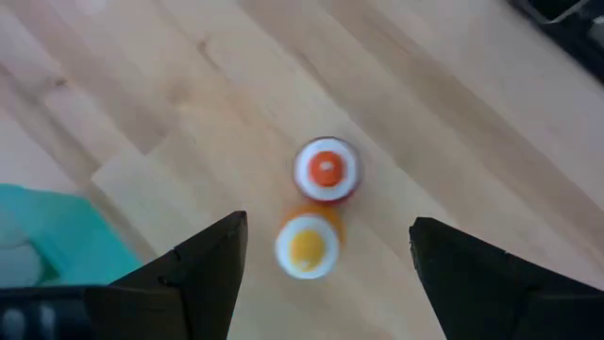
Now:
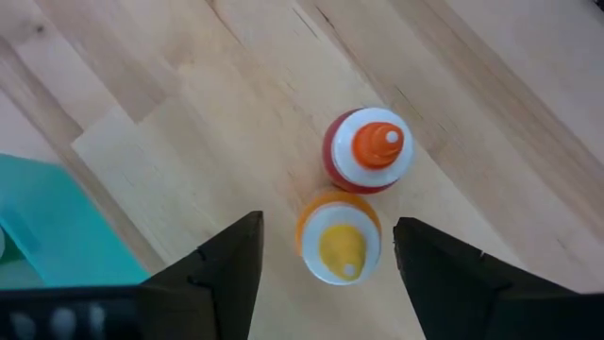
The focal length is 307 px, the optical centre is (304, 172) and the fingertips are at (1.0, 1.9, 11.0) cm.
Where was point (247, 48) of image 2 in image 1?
[235, 84]
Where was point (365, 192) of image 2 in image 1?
[327, 203]
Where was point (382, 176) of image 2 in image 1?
[335, 190]
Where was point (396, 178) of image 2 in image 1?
[348, 191]
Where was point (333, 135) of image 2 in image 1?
[297, 161]
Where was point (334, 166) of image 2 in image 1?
[299, 186]
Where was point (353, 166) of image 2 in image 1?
[311, 185]
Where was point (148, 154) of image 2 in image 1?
[156, 181]
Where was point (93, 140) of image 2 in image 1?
[110, 173]
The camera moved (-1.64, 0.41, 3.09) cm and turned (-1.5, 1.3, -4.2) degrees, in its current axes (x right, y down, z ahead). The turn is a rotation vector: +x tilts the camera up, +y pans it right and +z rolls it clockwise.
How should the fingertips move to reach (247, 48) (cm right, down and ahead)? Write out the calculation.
Match in image 1: (235, 84)
Lens distortion: small
With the camera's turn undone = (235, 84) rotated by (1.5, -1.3, 4.2) degrees = (234, 70)
Parallax in y = 70 - 48 = 22 px
Pixels from centre = 70 - 172 = -102 px
Depth = (focal length * move down - pixels from centre * move ahead) / parallax = (307 * 0.41 - (-102) * 3.09) / 22 = (125.87 - (-315.18)) / 22 = 441.05 / 22 = 20.0 cm
Right of the camera = (x - centre x) * depth / focal length = (247 - 304) * 20.0 / 307 = -3.7 cm
Down from the camera = (y - centre y) * depth / focal length = (48 - 172) * 20.0 / 307 = -8.1 cm
From the fingertips = (right, down, depth) - fingertips = (-3.7, -8.1, 20.0) - (1.0, 1.9, 11.0) = (-4.7, -10.0, 9.0) cm
Would closing now pinch that exact spot? no
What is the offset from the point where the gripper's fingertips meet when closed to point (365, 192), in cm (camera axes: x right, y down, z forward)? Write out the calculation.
Match in image 1: (327, 203)
Lens distortion: small
With the camera's turn undone = (327, 203) rotated by (1.5, -1.3, 4.2) degrees = (318, 196)
Parallax in x = 318 - 365 = -47 px
Pixels from centre = 318 - 304 = 14 px
Depth = (focal length * move right - pixels from centre * move ahead) / parallax = (307 * (-1.64) - 14 * 3.09) / (-47) = (-503.48 - 43.26) / (-47) = -546.74 / (-47) = 11.6 cm
Right of the camera = (x - centre x) * depth / focal length = (365 - 304) * 11.6 / 307 = 2.3 cm
Down from the camera = (y - centre y) * depth / focal length = (192 - 172) * 11.6 / 307 = 0.8 cm
From the fingertips = (right, down, depth) - fingertips = (2.3, 0.8, 11.6) - (1.0, 1.9, 11.0) = (1.3, -1.1, 0.6) cm
Would closing now pinch that exact spot? maybe
